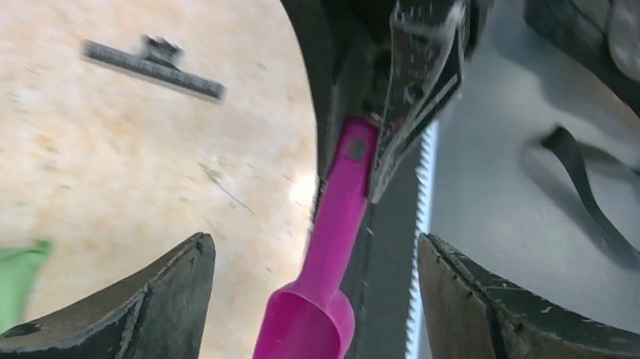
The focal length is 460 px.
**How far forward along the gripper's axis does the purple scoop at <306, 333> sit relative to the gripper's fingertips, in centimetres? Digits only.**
3.0

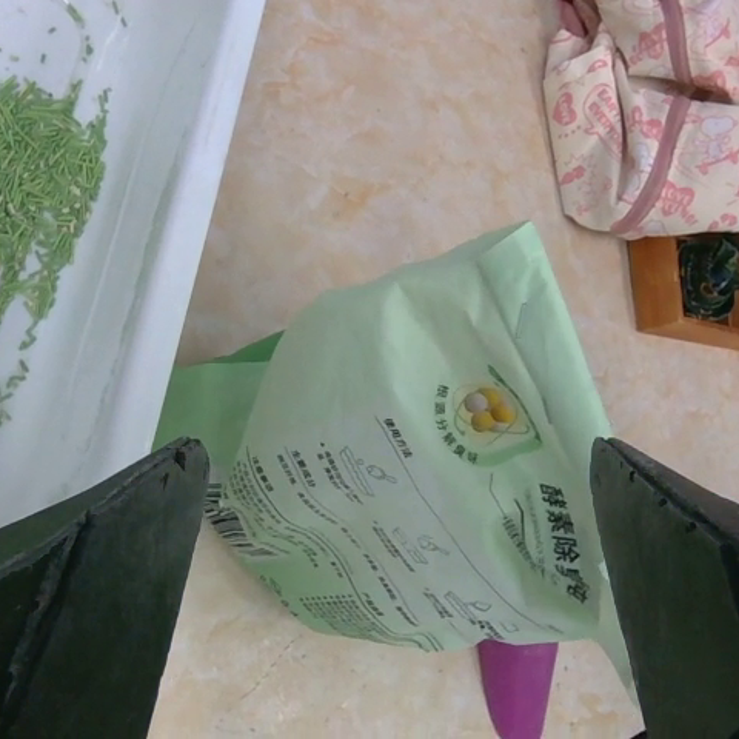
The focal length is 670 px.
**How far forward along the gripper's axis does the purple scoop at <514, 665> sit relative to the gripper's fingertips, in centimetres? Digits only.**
6.0

